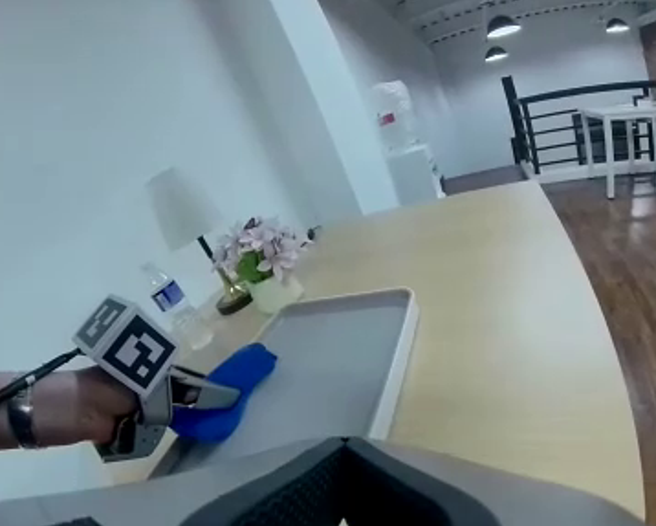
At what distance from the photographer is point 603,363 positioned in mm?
179

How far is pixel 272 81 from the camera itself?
1.229 meters

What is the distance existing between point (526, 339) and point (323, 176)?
1.268 metres

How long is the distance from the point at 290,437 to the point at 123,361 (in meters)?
0.182

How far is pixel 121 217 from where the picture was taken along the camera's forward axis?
76.0 centimetres

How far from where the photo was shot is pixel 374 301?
0.427 metres

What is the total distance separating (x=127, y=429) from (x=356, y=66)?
12.216 feet

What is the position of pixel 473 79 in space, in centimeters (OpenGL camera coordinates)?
(253.5, 341.4, -427.0)

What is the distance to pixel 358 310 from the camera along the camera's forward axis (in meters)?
0.434

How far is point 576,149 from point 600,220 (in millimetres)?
2073

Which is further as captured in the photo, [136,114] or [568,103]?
[568,103]

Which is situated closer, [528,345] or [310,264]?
[528,345]

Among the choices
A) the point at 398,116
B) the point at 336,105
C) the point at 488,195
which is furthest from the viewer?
the point at 398,116

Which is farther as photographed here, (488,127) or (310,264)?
(488,127)

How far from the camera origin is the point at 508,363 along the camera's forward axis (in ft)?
0.778

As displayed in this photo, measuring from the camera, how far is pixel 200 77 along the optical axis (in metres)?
1.029

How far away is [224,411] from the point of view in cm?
31.0

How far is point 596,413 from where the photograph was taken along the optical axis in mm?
148

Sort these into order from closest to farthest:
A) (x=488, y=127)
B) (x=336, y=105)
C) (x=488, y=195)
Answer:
(x=488, y=195)
(x=336, y=105)
(x=488, y=127)

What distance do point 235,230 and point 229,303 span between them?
0.785 ft

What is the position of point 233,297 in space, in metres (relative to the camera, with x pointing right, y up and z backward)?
(-0.255, -0.090, -0.730)

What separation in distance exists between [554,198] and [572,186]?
17.77 inches

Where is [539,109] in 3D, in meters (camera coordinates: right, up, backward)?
(2.966, 2.342, -3.175)
